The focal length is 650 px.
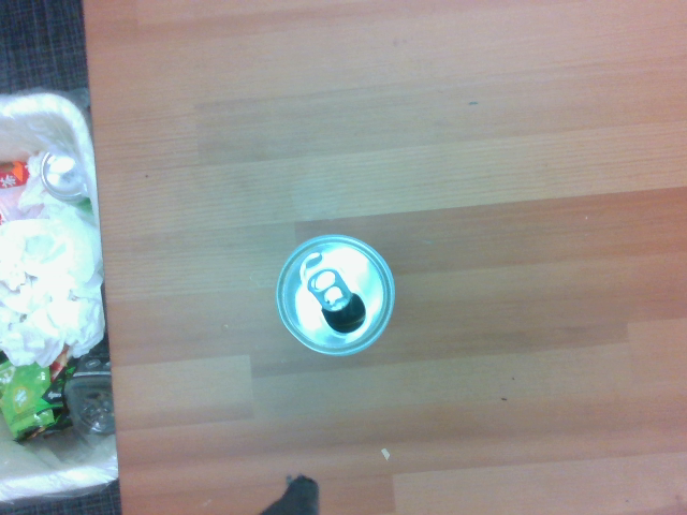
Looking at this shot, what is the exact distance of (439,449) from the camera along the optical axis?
429mm

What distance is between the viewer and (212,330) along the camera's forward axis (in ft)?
1.421

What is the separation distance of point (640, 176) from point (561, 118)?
2.53 inches

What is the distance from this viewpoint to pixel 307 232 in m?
0.435

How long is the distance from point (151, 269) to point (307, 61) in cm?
17.4

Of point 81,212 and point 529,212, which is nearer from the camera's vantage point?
point 529,212

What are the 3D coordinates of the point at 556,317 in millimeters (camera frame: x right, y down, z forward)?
(141, 39, 432)

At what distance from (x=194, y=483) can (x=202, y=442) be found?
0.027m

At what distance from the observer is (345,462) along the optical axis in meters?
0.429

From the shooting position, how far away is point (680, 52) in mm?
439

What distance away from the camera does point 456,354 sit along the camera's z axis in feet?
1.415

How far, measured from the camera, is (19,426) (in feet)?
1.978

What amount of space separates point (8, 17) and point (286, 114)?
0.947 metres

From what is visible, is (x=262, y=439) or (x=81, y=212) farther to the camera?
(x=81, y=212)

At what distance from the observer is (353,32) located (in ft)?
1.440

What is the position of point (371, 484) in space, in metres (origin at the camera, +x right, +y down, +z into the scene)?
(0.019, 0.148, 0.429)

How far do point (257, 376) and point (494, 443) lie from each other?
6.39 inches

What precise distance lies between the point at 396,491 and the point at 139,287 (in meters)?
0.217

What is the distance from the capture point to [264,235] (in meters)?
0.435

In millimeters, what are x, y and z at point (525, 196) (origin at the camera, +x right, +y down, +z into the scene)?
(121, -41, 434)

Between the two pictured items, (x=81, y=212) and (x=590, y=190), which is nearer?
(x=590, y=190)
